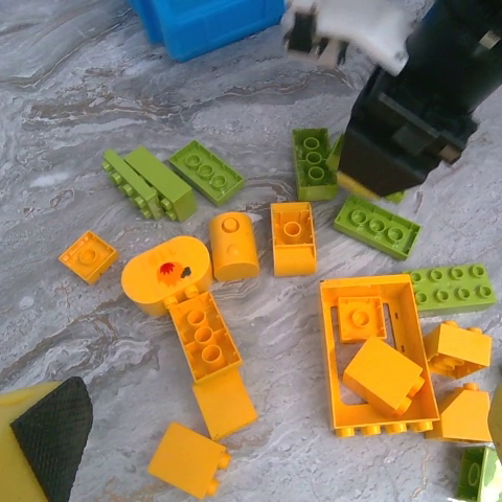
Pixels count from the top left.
Prompt: Work out how the tool tip must move in its own frame to touch the orange block at x=464, y=408.
A: 111mm to the right; 123mm down; 116mm forward B: 111mm to the left; 123mm down; 116mm forward C: 111mm to the right; 123mm up; 116mm forward D: 111mm to the left; 123mm up; 116mm forward
Response: A

